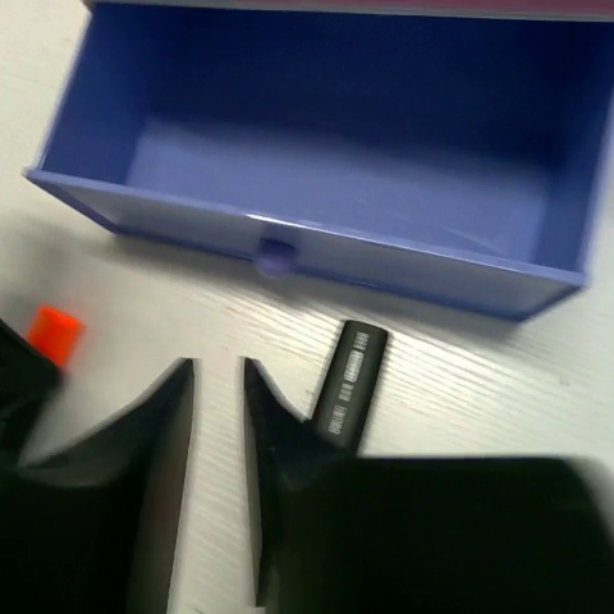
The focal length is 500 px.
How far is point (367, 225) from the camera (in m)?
0.25
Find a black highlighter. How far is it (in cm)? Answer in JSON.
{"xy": [348, 385], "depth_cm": 22.9}
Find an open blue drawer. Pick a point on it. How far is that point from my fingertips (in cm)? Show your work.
Where the fingertips would meet: at (218, 370), depth ≈ 14.9 cm
Open blue drawer: at (202, 230), depth ≈ 23.2 cm
Ahead = object depth − fingertip depth = 23.2 − 14.9 = 8.3 cm
Right of the fingertips ≈ -1.1 cm
Down from the fingertips ≈ -5.5 cm
Total distance = √(ahead² + right² + down²) = √(8.3² + (-1.1)² + (-5.5)²) = 10.0 cm
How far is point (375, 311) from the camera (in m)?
0.24
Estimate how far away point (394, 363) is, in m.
0.24
